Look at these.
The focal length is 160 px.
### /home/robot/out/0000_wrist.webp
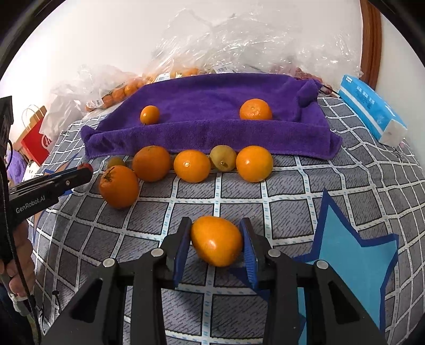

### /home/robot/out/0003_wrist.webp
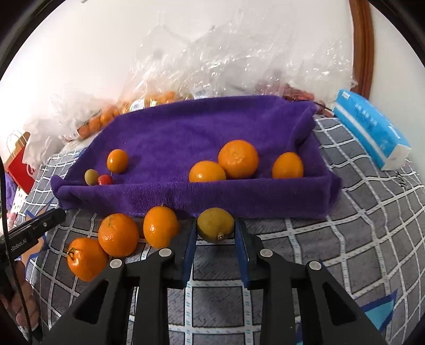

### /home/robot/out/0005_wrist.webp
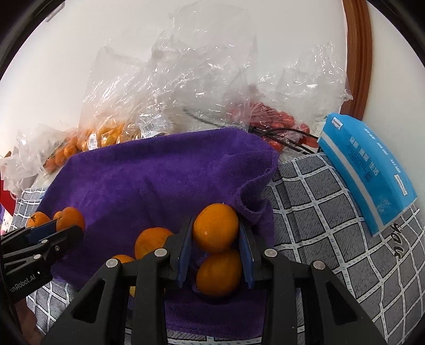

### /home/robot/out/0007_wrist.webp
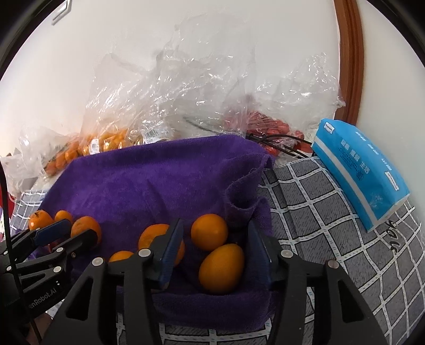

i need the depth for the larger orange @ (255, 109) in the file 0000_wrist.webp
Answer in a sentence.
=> The larger orange @ (255, 109) in the file 0000_wrist.webp appears at a camera distance of 178mm.
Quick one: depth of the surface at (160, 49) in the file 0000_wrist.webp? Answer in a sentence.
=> The surface at (160, 49) in the file 0000_wrist.webp lies at roughly 313mm from the camera.
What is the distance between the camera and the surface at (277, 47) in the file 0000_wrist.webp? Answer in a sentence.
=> From where the picture was taken, the surface at (277, 47) in the file 0000_wrist.webp is about 233mm away.
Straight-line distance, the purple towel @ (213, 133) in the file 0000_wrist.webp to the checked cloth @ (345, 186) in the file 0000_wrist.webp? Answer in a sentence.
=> The distance from the purple towel @ (213, 133) in the file 0000_wrist.webp to the checked cloth @ (345, 186) in the file 0000_wrist.webp is 149mm.
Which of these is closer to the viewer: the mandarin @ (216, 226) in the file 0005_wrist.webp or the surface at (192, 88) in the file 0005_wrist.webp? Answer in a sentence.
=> Checking the mandarin @ (216, 226) in the file 0005_wrist.webp against the surface at (192, 88) in the file 0005_wrist.webp, the one with less depth is the mandarin @ (216, 226) in the file 0005_wrist.webp.
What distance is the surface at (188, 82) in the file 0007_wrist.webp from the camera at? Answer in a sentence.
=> The z-distance from the camera to the surface at (188, 82) in the file 0007_wrist.webp is 205mm.
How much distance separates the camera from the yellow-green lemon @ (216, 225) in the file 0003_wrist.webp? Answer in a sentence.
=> The yellow-green lemon @ (216, 225) in the file 0003_wrist.webp is at a depth of 104mm.
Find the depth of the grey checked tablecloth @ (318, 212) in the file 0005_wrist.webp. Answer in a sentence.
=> The grey checked tablecloth @ (318, 212) in the file 0005_wrist.webp appears at a camera distance of 146mm.
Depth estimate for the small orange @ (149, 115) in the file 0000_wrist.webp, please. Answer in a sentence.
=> From where the picture was taken, the small orange @ (149, 115) in the file 0000_wrist.webp is about 221mm away.
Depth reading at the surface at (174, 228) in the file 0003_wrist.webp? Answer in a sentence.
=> The camera is separated from the surface at (174, 228) in the file 0003_wrist.webp by 123mm.
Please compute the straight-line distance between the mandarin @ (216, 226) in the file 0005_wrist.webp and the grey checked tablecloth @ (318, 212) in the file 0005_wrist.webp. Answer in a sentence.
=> The distance separating the mandarin @ (216, 226) in the file 0005_wrist.webp and the grey checked tablecloth @ (318, 212) in the file 0005_wrist.webp is roughly 117mm.
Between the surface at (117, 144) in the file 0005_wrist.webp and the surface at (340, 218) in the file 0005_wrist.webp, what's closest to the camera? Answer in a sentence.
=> Between the surface at (117, 144) in the file 0005_wrist.webp and the surface at (340, 218) in the file 0005_wrist.webp, the lens is nearest to the surface at (340, 218) in the file 0005_wrist.webp.
